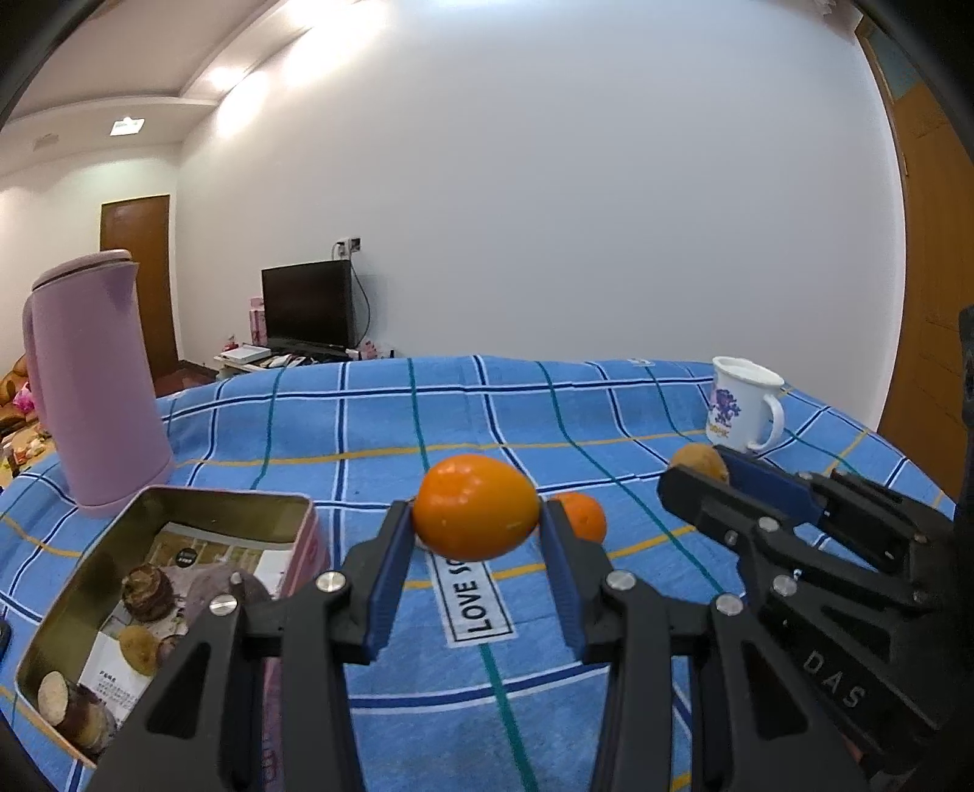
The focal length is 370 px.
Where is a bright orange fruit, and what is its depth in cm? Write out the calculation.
Pixel: (475, 507)
Endpoints: (419, 489), (532, 531)
Size in pixels = sqrt((532 - 419)**2 + (531 - 489)**2) = 121 px
True size ~ 3.7 cm
Depth = focal length * true size / size in pixels = 370 * 3.7 / 121 = 11.3 cm
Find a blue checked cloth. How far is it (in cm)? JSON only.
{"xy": [502, 713], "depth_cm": 12.9}
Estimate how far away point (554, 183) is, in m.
1.191
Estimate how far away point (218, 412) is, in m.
0.343
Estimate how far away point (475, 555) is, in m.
0.108
